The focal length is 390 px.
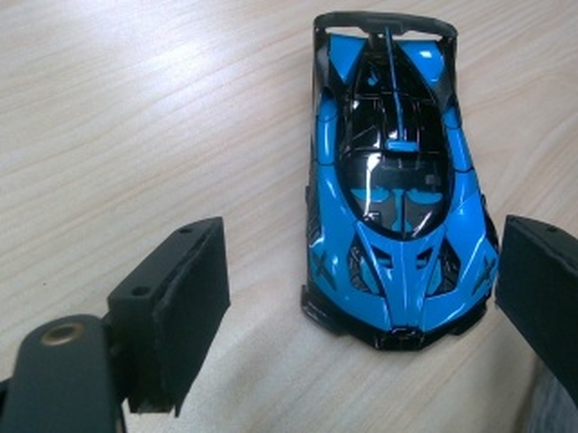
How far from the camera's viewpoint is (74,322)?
67mm

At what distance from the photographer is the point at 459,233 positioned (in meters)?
0.130

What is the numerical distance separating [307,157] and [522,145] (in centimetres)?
10.8

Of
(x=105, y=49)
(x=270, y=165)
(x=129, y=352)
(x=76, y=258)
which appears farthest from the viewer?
(x=105, y=49)

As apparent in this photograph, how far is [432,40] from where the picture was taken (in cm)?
18.0

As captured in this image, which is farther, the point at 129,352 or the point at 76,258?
the point at 76,258

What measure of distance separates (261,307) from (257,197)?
0.048 metres

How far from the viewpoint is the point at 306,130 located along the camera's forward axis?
0.615 feet

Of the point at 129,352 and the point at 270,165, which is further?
the point at 270,165

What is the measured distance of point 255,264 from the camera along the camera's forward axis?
0.494 feet

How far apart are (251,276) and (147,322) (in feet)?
0.272

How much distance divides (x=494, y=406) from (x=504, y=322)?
0.031m

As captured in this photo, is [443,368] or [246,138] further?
[246,138]

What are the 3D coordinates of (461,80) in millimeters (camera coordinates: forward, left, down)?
(209, -96, -76)

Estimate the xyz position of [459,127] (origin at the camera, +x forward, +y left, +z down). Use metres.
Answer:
(0.157, -0.071, -0.037)

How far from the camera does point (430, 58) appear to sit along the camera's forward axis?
17.4 cm

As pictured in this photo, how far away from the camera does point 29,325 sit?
140mm

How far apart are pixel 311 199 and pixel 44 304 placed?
100mm

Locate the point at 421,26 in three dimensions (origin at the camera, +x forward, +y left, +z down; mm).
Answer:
(179, -63, -90)

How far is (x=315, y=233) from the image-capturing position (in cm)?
13.0

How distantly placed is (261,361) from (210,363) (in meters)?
0.016

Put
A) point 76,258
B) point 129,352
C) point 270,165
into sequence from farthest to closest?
point 270,165, point 76,258, point 129,352

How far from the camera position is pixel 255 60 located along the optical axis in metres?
0.215
